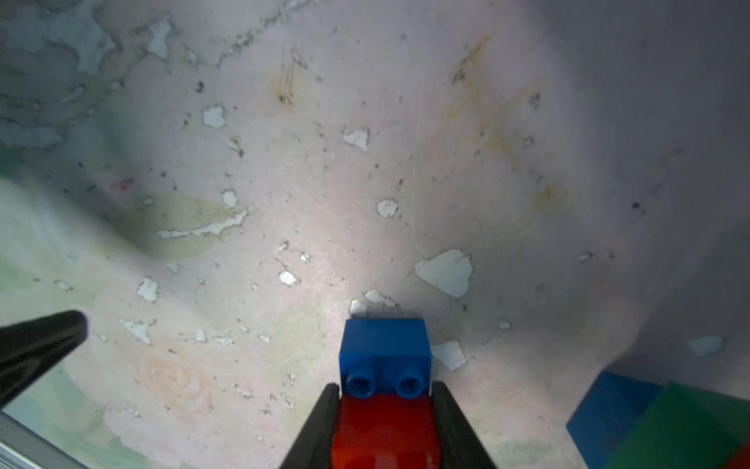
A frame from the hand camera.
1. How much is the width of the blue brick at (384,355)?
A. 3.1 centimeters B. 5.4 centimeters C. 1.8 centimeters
A
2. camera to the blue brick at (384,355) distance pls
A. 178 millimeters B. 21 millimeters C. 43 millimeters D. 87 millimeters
D
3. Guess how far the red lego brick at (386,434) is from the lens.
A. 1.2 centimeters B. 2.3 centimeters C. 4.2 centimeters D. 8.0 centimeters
D
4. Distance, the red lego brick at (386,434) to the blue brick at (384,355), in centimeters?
2.1 centimeters
